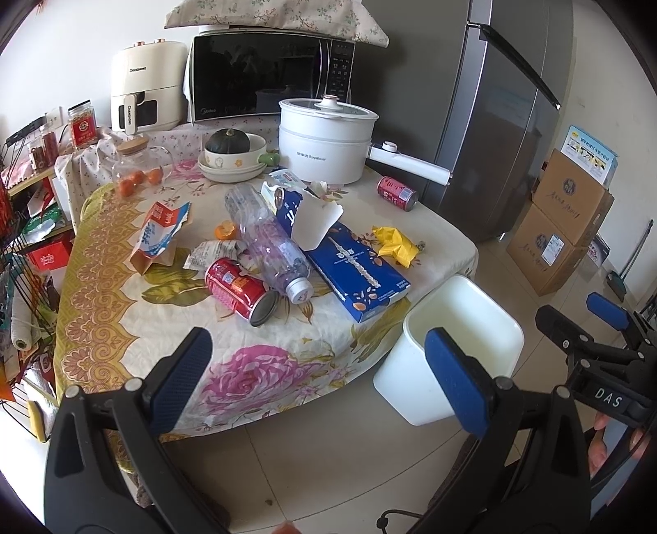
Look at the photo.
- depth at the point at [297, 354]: 28.3 centimeters
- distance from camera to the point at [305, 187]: 35.2 centimeters
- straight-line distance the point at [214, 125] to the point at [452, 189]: 70.1 centimeters
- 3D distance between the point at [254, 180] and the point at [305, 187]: 25.5 centimeters
